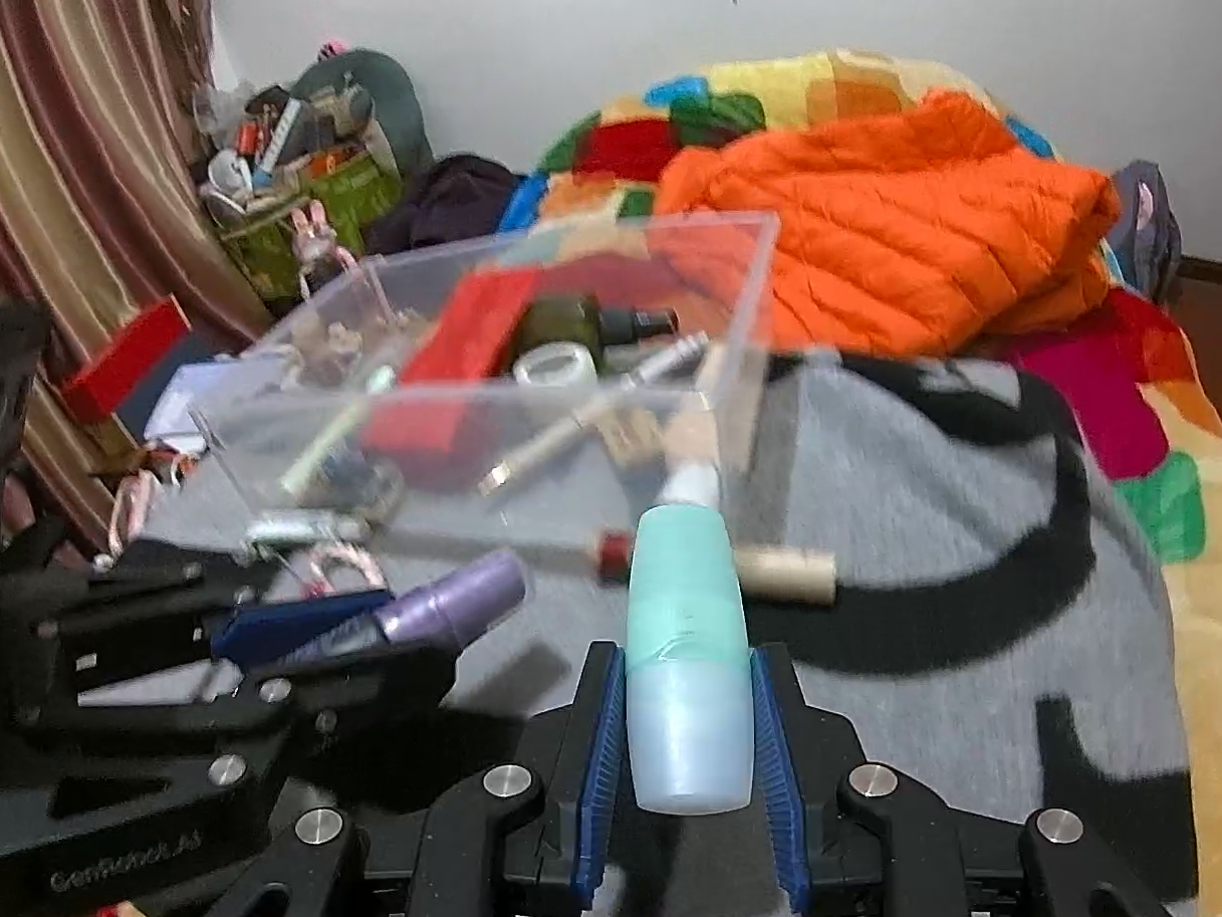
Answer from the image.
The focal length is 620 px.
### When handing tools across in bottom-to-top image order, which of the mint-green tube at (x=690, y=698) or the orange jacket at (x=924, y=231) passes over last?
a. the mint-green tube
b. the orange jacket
b

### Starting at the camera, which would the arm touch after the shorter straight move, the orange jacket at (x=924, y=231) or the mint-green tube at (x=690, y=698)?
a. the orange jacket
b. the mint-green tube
b

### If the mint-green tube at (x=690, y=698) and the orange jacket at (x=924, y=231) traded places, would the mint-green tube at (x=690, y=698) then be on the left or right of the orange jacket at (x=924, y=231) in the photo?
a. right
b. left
a

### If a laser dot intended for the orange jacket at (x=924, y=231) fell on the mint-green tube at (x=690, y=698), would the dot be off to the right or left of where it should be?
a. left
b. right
a

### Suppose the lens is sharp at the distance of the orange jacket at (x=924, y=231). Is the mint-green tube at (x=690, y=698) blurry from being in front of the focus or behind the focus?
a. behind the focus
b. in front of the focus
b

